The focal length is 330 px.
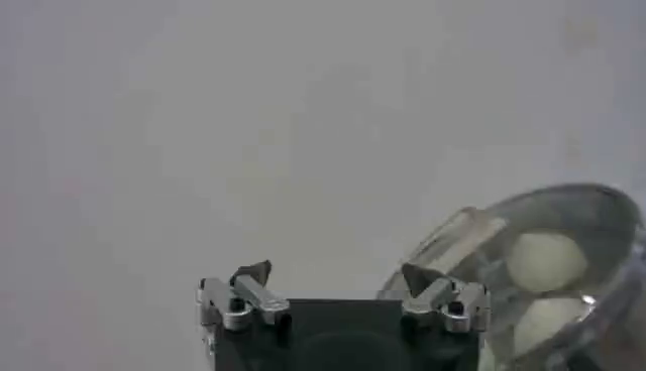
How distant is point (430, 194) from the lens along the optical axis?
63.4 cm

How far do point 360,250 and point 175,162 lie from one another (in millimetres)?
387

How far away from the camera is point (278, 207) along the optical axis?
63.1 cm

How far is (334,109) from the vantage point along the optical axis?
62.3cm

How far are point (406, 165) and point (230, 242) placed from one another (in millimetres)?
363

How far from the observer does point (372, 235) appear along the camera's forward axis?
63.7 cm

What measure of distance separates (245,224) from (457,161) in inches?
16.49

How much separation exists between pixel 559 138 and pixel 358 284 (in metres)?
0.469

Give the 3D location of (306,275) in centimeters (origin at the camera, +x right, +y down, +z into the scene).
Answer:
(-2.7, 17.2, 63.7)

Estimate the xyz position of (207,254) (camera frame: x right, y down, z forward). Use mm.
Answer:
(-215, 131, 630)

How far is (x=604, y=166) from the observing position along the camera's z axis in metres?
0.621

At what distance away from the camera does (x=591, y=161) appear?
621 mm

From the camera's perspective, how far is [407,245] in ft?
2.093

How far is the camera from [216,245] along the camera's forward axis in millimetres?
630

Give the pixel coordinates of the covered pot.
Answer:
(526,272)
